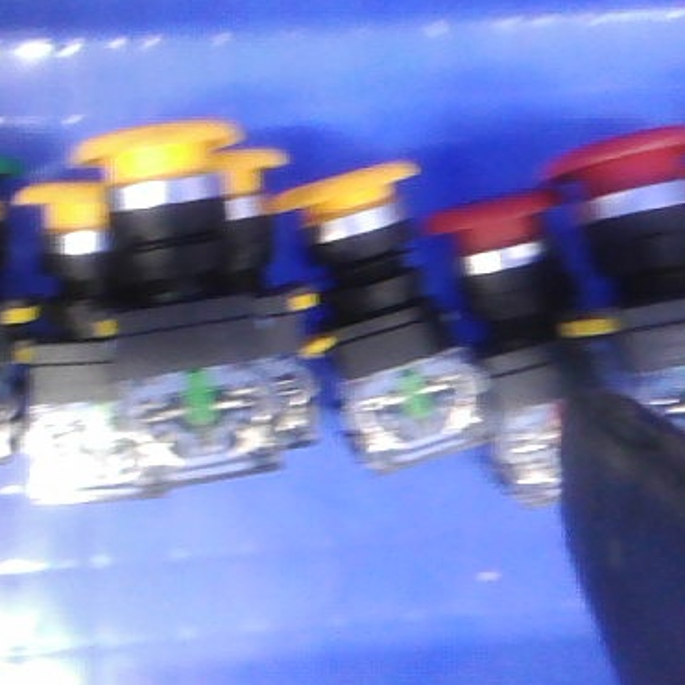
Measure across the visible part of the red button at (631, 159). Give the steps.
Physical size ≈ 1.1 cm
Edges: (626, 136), (637, 184)
Size in pixels = √((637 - 626)² + (184 - 136)²) = 49 px
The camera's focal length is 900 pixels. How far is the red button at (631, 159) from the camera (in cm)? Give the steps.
Distance = focal length × physical size / size in pixels = 900 × 1.1 / 49 = 20.2 cm
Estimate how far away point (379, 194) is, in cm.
22.5
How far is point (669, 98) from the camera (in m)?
0.257
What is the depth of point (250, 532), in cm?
25.1
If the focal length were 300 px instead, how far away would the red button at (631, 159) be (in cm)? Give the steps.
Distance = focal length × physical size / size in pixels = 300 × 1.1 / 49 = 6.7 cm
